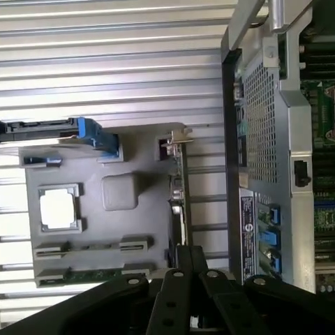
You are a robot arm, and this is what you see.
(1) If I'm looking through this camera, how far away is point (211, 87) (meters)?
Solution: about 0.375 m
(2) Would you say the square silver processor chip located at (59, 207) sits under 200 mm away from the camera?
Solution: nope
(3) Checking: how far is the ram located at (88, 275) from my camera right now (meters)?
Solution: about 0.363 m
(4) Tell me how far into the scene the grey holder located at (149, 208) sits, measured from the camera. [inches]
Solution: about 14.3 in
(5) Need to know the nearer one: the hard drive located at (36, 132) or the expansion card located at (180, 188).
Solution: the hard drive
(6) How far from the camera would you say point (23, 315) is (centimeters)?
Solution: about 37.9 cm
